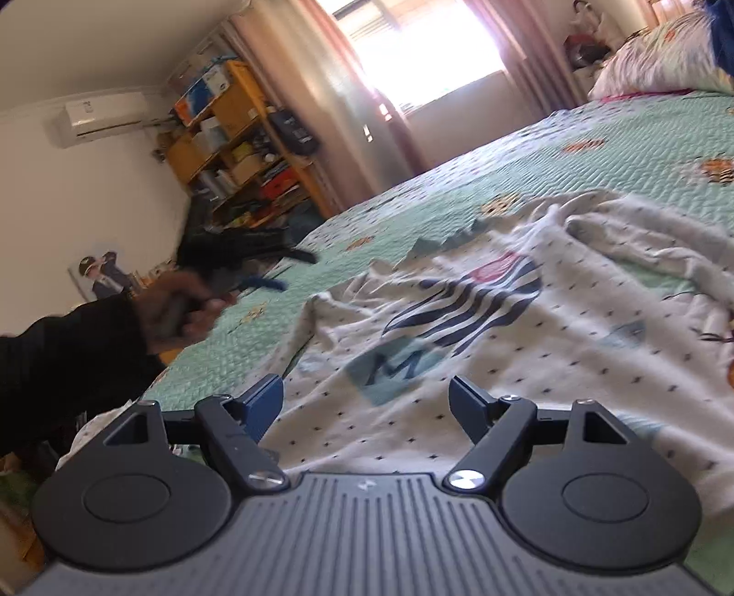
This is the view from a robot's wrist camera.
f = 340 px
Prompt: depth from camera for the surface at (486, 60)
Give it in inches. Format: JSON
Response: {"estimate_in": 81.1}

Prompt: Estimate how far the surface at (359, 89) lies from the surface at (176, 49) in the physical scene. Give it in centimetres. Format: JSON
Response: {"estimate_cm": 171.4}

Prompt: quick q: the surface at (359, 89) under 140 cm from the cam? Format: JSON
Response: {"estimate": false}

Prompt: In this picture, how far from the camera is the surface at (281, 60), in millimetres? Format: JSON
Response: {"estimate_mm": 2074}

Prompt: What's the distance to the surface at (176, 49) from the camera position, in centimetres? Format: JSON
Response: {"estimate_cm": 201.7}

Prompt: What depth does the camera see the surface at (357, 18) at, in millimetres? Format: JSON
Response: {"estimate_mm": 2468}

